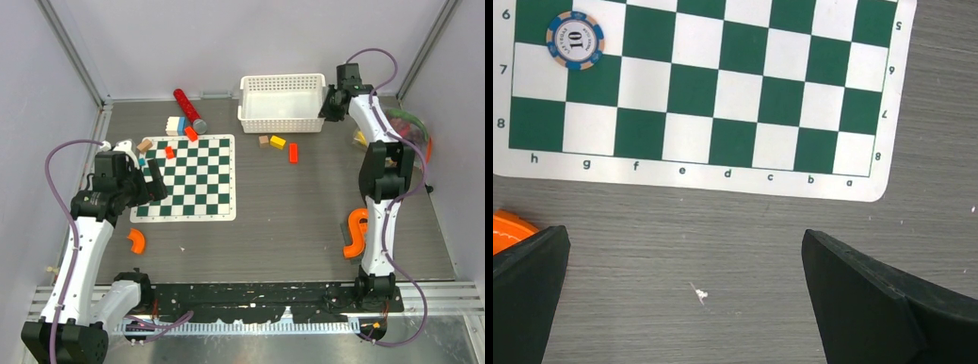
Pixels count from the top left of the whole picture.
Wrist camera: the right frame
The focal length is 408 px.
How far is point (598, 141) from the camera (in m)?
0.303
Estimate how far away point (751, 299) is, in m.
0.353
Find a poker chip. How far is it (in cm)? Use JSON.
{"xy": [575, 41], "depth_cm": 28.8}
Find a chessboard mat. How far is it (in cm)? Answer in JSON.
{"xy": [707, 80], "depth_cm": 31.4}
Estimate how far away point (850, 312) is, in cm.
10.5
